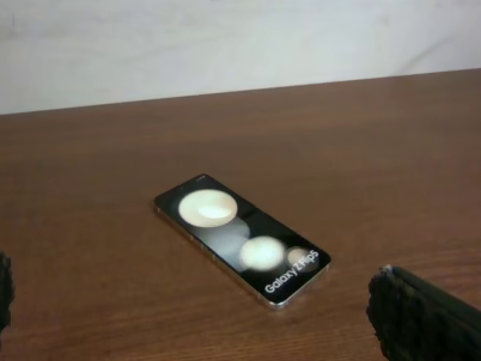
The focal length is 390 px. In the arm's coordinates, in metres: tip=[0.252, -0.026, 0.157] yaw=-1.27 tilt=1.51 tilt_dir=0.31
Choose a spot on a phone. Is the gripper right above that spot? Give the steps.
Phone: at (266, 255)
Going straight down, the gripper lands: below the image
Offset right in the image: about 0.046 m
Offset up in the image: about 0.167 m
Image right, in the arm's axes = (cos(yaw), sin(yaw)) = (cos(-1.27), sin(-1.27)) = (0.296, -0.955)
Image up, in the arm's axes = (-sin(yaw), cos(yaw)) = (0.955, 0.296)
Move = offset right * image right + offset up * image up = 0.046 * (0.296, -0.955) + 0.167 * (0.955, 0.296) = (0.173, 0.006) m
New position = tip + move = (0.252, -0.026) + (0.173, 0.006) = (0.425, -0.020) m
Distance to move = sqrt(0.173^2 + 0.006^2) = 0.173 m
Lined up (within 0.02 m)? 0.173 >= 0.02, so no
